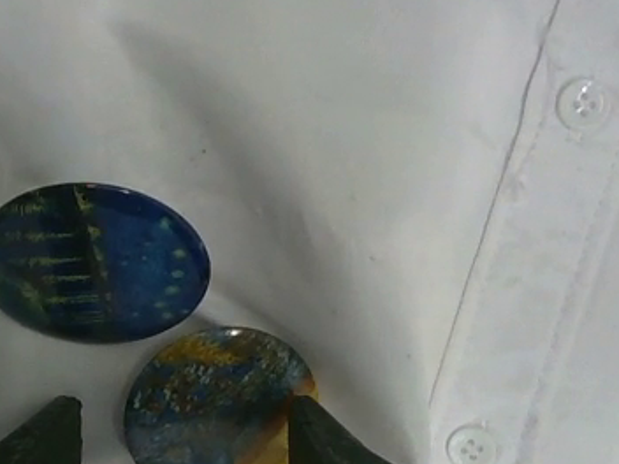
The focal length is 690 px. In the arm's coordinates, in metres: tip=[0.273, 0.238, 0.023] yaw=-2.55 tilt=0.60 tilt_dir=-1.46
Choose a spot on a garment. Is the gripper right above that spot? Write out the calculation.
Garment: at (454, 129)
Where the gripper would land: (182, 413)
Offset right in the image ≈ 0.058 m
Offset up in the image ≈ 0.058 m
Image right, in the arm's axes = (cos(yaw), sin(yaw)) = (cos(-2.55), sin(-2.55)) = (-0.830, -0.558)
Image up, in the arm's axes = (-sin(yaw), cos(yaw)) = (0.558, -0.830)
Move = offset right · image right + offset up · image up = 0.058 · (-0.830, -0.558) + 0.058 · (0.558, -0.830) = (-0.016, -0.081) m
Goal = tip + move = (0.273, 0.238) + (-0.016, -0.081) = (0.257, 0.157) m
Length of the move = √((-0.016)² + (-0.081)²) = 0.083 m
Lined up (within 0.02 m)? 0.083 ≥ 0.02, so no
